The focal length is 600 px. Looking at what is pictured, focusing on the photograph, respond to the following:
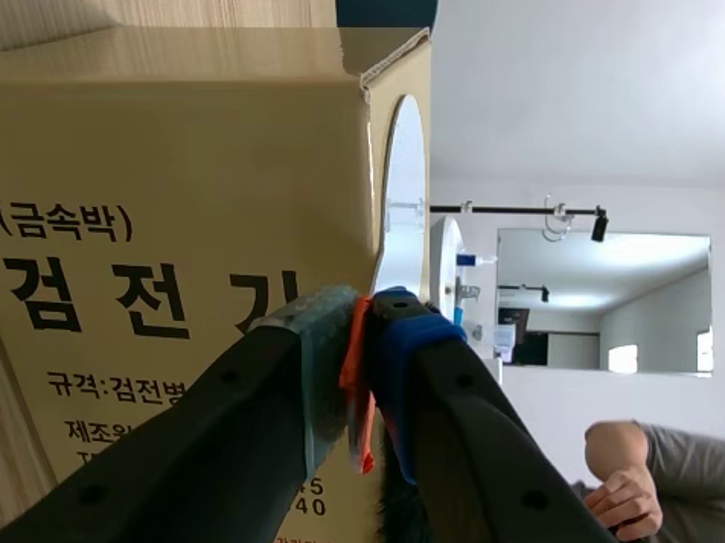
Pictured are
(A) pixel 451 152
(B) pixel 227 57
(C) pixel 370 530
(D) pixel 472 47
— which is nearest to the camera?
(B) pixel 227 57

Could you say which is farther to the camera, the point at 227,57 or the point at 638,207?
the point at 638,207

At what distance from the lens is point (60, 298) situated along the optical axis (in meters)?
0.15

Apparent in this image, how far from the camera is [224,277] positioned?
136 millimetres

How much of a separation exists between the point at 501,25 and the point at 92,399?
65.41 inches

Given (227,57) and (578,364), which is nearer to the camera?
(227,57)

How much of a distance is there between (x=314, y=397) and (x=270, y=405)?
0.056 ft

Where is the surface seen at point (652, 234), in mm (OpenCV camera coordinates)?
(1231, -157, 2424)

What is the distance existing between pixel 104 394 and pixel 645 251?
2.75 metres

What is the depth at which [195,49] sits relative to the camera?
0.16 m

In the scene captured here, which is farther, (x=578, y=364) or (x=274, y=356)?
(x=578, y=364)

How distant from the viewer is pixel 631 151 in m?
2.18

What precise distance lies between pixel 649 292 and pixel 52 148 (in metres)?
3.12

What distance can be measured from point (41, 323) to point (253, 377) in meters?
0.09

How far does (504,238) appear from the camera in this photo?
2691mm

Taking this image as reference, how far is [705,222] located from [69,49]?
2.69 meters

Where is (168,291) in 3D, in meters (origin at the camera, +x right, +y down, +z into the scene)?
(-0.044, 0.005, 0.141)

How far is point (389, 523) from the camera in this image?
0.522 feet

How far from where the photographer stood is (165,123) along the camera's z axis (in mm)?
121

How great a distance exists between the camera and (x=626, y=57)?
5.409 feet

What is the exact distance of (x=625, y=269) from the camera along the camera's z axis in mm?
2765

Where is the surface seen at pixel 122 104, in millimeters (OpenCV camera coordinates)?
(-46, -33, 122)

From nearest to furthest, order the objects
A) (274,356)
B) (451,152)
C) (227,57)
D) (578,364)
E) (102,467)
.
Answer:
(102,467) → (274,356) → (227,57) → (451,152) → (578,364)
